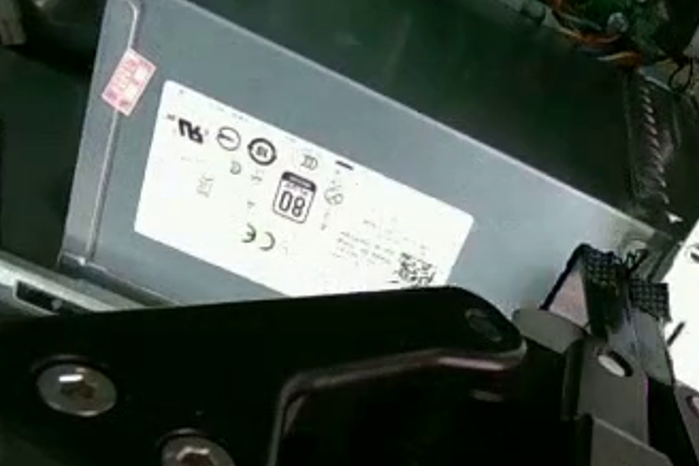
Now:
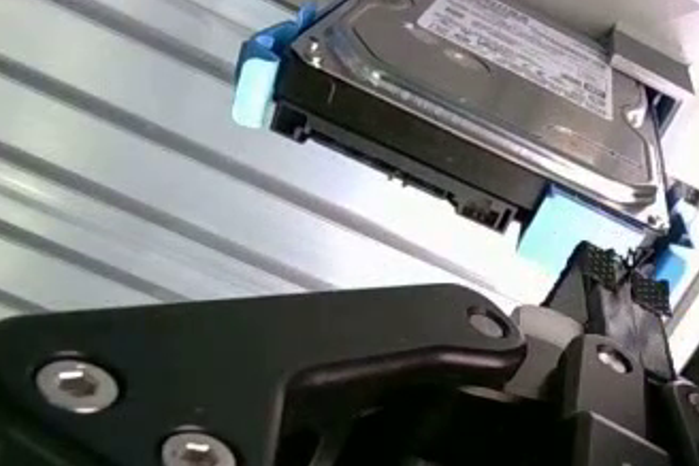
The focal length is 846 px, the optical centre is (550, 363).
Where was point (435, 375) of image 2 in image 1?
on the gripper
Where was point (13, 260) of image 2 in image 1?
out of view
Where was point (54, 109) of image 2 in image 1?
hidden
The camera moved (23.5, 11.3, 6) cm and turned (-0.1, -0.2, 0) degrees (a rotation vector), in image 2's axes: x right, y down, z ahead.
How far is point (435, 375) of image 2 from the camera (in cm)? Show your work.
Match in image 1: it moves with the camera, so can't triangulate
Estimated depth ≈ 10.5 cm
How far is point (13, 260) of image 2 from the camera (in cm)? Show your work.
Match in image 1: out of view, so can't triangulate
Estimated depth ≈ 40.3 cm
